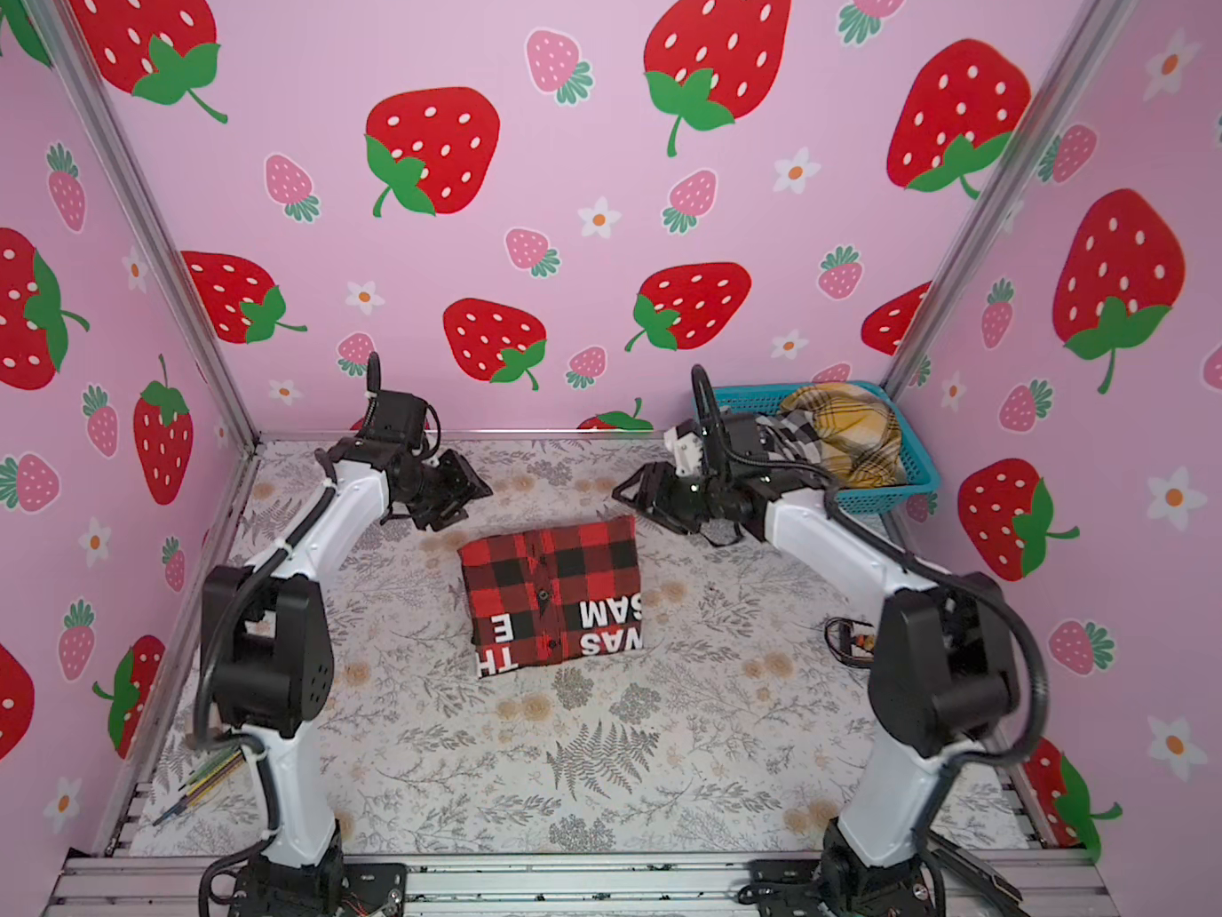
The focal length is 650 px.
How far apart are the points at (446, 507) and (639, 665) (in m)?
0.37
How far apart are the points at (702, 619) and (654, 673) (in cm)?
12.5
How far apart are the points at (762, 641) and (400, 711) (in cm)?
53.8
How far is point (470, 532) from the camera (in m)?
1.10
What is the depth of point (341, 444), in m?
0.70
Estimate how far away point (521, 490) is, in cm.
115.5
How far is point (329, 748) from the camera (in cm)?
87.0
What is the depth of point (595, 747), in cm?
87.0
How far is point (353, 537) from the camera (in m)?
0.63
